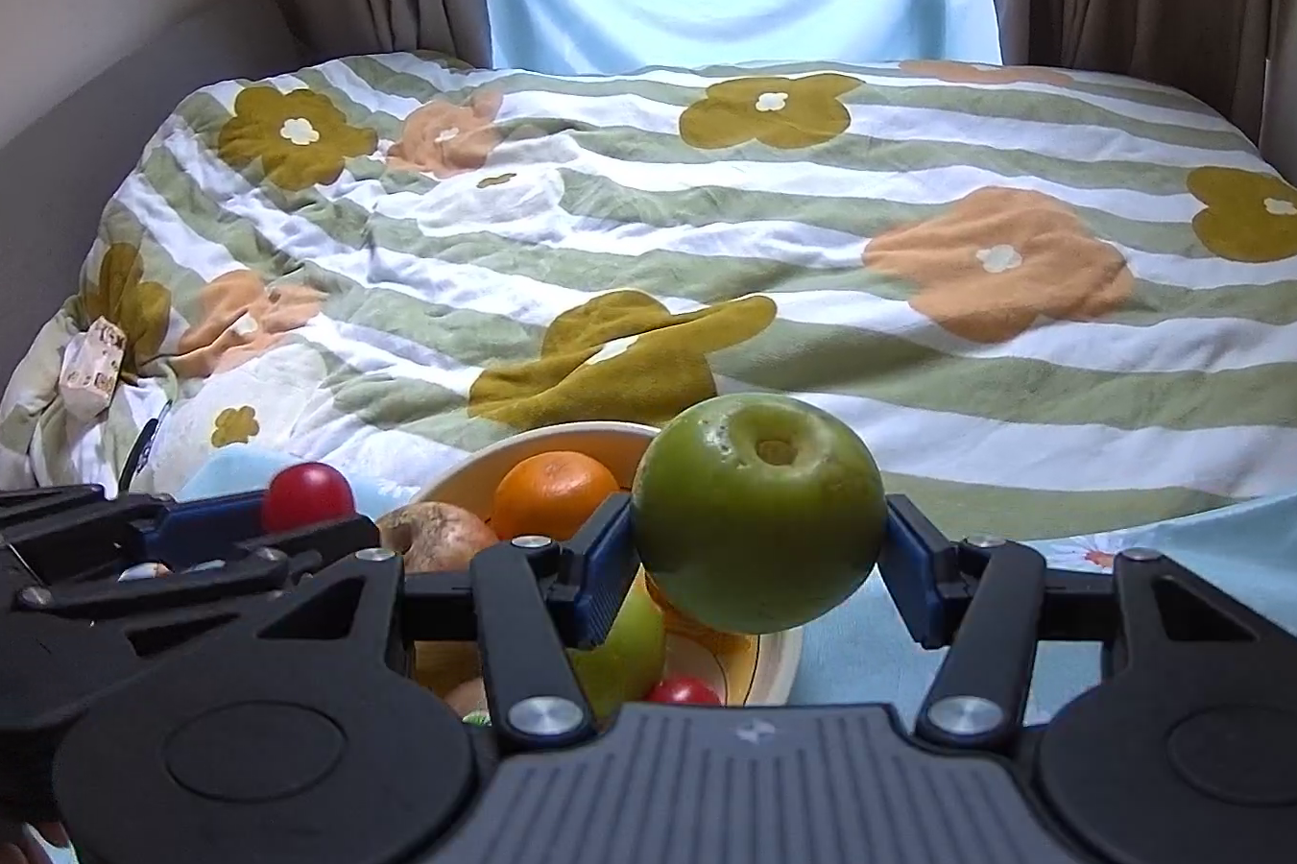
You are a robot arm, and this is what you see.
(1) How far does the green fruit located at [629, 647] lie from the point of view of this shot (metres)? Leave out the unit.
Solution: 0.233
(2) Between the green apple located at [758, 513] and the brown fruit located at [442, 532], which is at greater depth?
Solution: brown fruit
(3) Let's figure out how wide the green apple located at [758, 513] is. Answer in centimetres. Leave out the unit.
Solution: 4.6
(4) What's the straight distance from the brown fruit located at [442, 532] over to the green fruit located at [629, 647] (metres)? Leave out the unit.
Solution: 0.088
